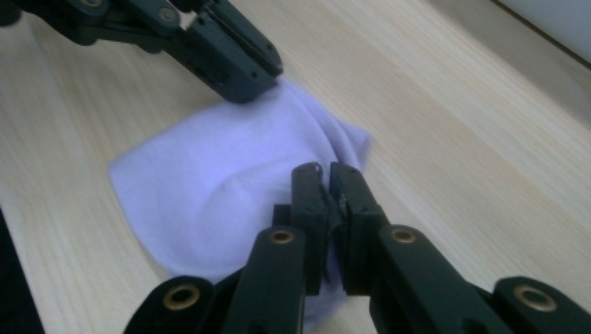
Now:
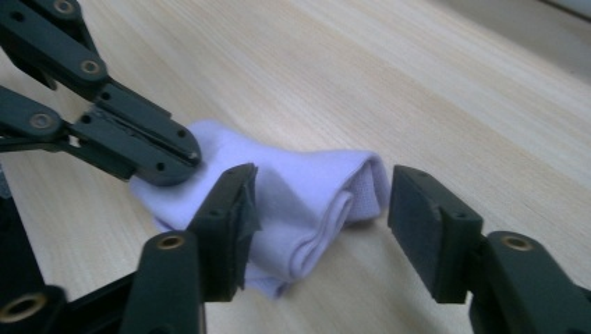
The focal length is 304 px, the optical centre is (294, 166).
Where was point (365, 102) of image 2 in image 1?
[375, 102]
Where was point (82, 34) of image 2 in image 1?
moved
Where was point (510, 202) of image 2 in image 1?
[499, 215]
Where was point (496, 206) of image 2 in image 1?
[487, 217]
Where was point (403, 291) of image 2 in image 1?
hidden
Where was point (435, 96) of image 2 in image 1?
[440, 107]
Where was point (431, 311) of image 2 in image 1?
hidden
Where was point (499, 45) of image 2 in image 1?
[501, 69]
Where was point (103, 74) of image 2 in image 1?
moved
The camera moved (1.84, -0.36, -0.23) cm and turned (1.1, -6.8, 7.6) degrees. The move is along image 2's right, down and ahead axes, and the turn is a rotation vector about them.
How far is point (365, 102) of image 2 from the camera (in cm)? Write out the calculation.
Match in image 1: (375, 102)
Lens distortion: small
Without the rotation = (375, 102) rotated by (-1.1, 6.8, -7.6) degrees = (405, 93)
Parallax in x = 405 - 365 = 40 px
Pixels from centre = 405 - 294 = 111 px
Depth = (focal length * move right - pixels from centre * move ahead) / parallax = (304 * 1.84 - 111 * (-0.23)) / 40 = (559.36 - (-25.53)) / 40 = 584.89 / 40 = 14.6 cm
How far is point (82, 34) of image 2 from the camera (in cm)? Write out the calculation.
Match in image 1: it moved, so can't triangulate
Estimated depth ≈ 11.4 cm
